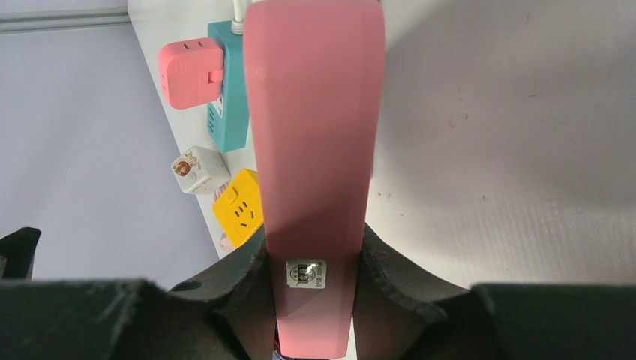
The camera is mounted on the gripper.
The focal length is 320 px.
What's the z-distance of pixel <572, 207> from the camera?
about 13.6 cm
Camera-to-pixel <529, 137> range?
about 14.1 cm
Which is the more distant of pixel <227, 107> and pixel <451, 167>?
pixel <227, 107>
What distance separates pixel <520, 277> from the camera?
about 16.9 cm
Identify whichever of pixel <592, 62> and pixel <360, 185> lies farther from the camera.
pixel <592, 62>
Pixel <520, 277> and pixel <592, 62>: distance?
about 10.9 cm
